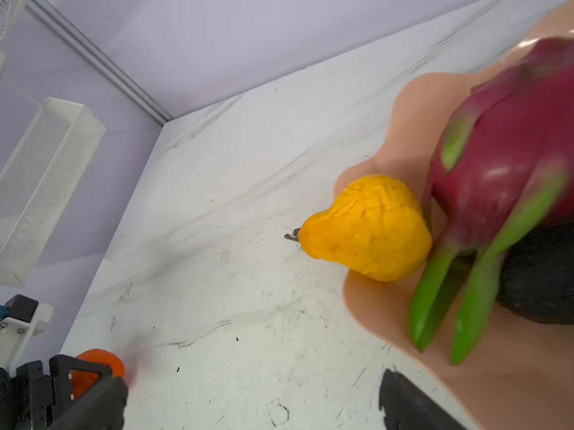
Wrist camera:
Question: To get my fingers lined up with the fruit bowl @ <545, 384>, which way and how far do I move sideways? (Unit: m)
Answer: right: 0.158

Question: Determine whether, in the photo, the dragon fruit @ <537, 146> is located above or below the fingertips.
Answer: above

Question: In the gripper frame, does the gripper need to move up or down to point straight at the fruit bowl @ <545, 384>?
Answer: down

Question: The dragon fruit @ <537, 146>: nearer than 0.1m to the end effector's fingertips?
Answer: no

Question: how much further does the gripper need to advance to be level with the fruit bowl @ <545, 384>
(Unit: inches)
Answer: 1.4

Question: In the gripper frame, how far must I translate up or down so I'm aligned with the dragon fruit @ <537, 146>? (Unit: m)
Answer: up: 0.065

